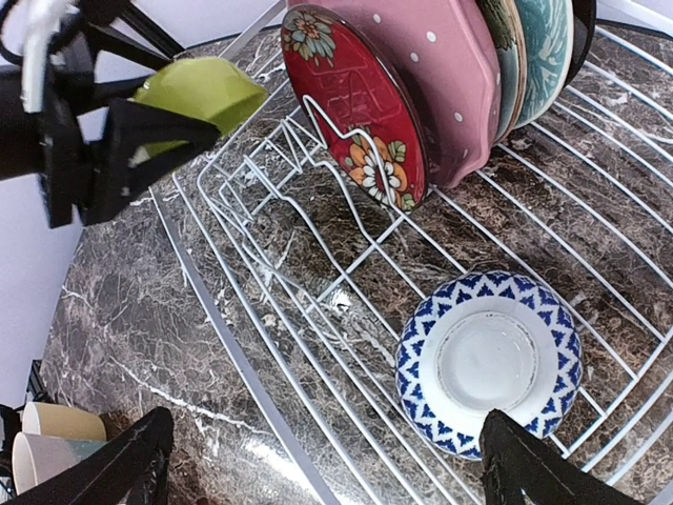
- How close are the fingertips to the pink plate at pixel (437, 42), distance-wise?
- Looks like 18.6 centimeters.
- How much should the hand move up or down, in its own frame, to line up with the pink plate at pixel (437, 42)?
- Move the gripper 11.8 centimeters up.
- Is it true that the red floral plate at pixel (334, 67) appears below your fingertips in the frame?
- No.
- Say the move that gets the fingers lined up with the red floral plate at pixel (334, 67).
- 0.4 centimeters to the right and 10.5 centimeters up.
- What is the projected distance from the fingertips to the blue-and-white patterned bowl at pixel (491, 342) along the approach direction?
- 5.6 centimeters from the fingertips.
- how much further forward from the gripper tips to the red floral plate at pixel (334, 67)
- That'd be 19.3 centimeters.
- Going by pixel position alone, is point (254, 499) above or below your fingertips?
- Point (254, 499) appears below the fingertips in the picture.
